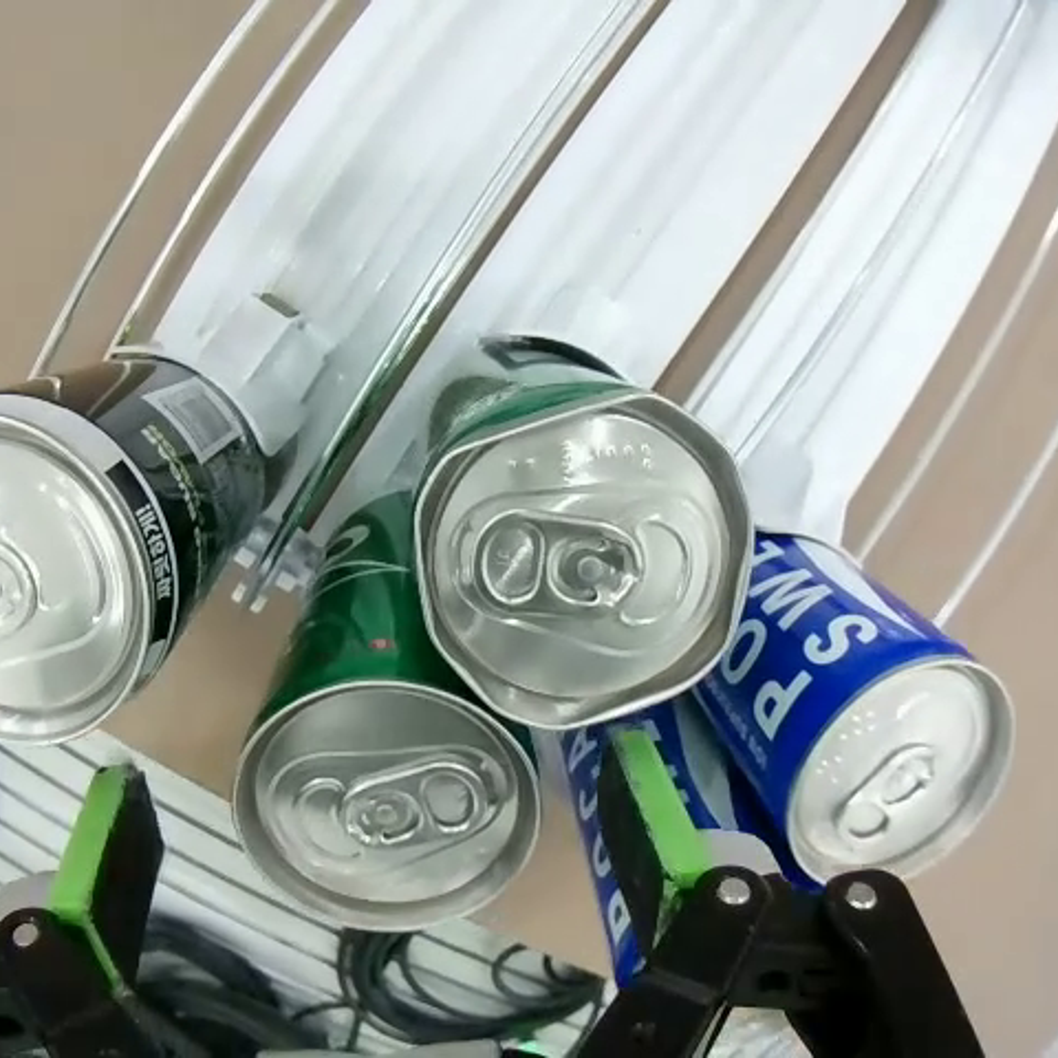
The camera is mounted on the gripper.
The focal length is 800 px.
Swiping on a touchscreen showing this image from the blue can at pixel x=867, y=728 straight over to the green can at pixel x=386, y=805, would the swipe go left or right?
Left.

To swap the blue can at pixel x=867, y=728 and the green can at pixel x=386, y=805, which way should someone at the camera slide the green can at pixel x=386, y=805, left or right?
Right.

